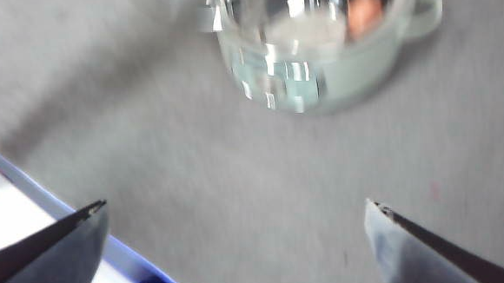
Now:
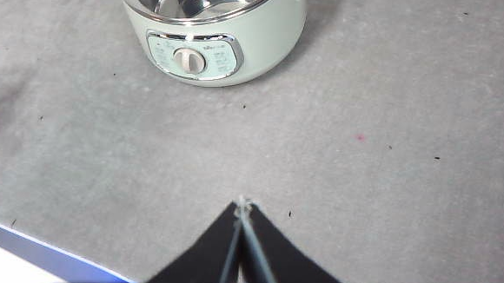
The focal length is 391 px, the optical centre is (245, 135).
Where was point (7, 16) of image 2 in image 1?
out of view
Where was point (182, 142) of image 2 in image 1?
[247, 158]
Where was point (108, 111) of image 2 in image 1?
[179, 110]
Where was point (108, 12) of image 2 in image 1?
[190, 2]
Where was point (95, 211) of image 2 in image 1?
[156, 212]
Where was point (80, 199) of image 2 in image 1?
[143, 196]
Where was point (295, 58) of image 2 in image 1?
[378, 86]
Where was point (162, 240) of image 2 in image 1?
[216, 255]
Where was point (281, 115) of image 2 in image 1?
[353, 148]
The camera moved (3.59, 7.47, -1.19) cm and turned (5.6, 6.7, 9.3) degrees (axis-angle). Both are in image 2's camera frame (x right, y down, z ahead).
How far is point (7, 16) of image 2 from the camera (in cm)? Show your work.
In image 1: out of view, so can't triangulate
Estimated depth ≈ 69.9 cm
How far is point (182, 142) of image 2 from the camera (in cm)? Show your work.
In image 1: (247, 158)
Lens distortion: small
With the camera's turn undone = (247, 158) rotated by (-5.6, -6.7, -9.3) degrees = (208, 200)
Shift in y = 200 − 142 = 58 px
Pixels from centre = 200 − 135 = 65 px
Depth = (focal length × move down − pixels from centre × move ahead) ÷ shift = (391 × 7.47 − 65 × (-1.19)) ÷ 58 = (2920.77 − (-77.35)) ÷ 58 = 2998.12 ÷ 58 = 51.7 cm
